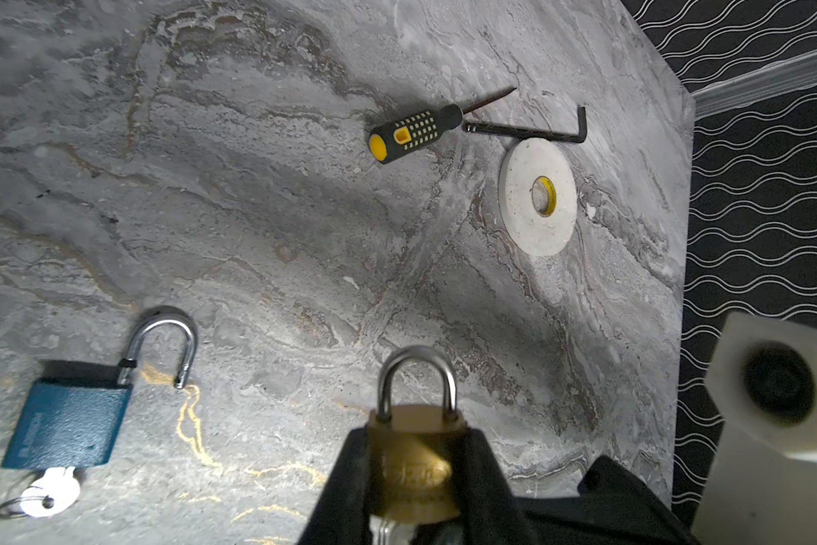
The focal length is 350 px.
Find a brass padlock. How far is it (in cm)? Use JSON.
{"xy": [415, 433], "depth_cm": 8.4}
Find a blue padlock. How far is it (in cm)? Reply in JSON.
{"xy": [75, 411], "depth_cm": 16.6}
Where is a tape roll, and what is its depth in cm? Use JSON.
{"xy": [538, 200], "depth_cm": 38.3}
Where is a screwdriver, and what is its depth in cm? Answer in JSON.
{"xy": [397, 139], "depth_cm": 25.5}
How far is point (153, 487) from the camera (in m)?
0.192
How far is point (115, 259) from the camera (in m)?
0.187
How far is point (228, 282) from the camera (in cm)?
21.6
